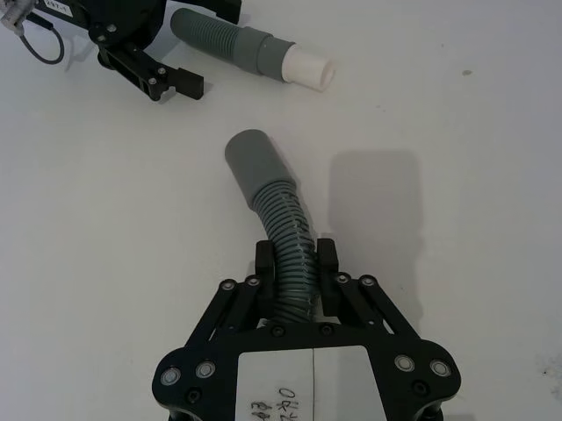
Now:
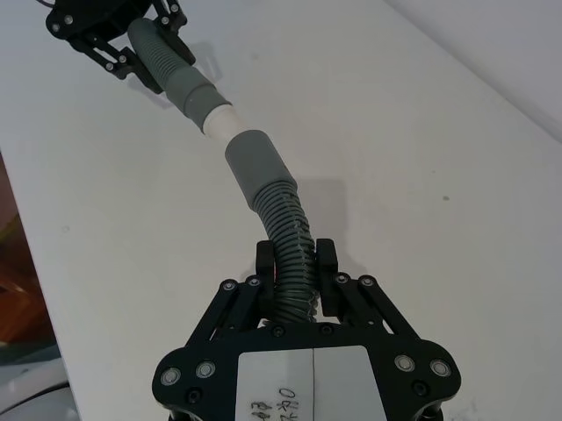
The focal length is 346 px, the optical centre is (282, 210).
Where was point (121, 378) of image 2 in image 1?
[62, 390]
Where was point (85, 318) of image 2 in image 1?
[16, 325]
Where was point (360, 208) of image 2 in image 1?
[337, 107]
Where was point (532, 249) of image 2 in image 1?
out of view
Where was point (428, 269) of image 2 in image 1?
[448, 158]
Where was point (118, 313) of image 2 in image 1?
[53, 310]
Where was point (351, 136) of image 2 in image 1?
[311, 28]
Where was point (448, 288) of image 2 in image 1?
[482, 176]
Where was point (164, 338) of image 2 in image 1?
[110, 328]
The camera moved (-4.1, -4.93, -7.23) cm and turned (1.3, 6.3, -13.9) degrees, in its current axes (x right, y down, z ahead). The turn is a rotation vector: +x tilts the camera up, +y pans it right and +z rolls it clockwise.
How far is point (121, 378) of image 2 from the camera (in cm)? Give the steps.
In image 1: (62, 390)
Lens distortion: small
Corrected for the turn = (62, 390) rotated by (-1.3, -6.3, 13.9) degrees = (-42, 348)
Shift in x = -42 - 121 = -163 px
Pixels from centre = -42 - 282 = -324 px
Depth = (focal length · move right - pixels from centre · move ahead) / shift = (346 · (-4.1) - (-324) · (-7.23)) / (-163) = (-1418.6 - 2342.52) / (-163) = -3761.12 / (-163) = 23.1 cm
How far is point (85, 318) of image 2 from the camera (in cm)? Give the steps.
In image 1: (16, 325)
Lens distortion: small
Corrected for the turn = (16, 325) rotated by (-1.3, -6.3, 13.9) degrees = (-76, 266)
Shift in x = -76 - 85 = -161 px
Pixels from centre = -76 - 282 = -358 px
Depth = (focal length · move right - pixels from centre · move ahead) / shift = (346 · (-4.1) - (-358) · (-7.23)) / (-161) = (-1418.6 - 2588.34) / (-161) = -4006.94 / (-161) = 24.9 cm
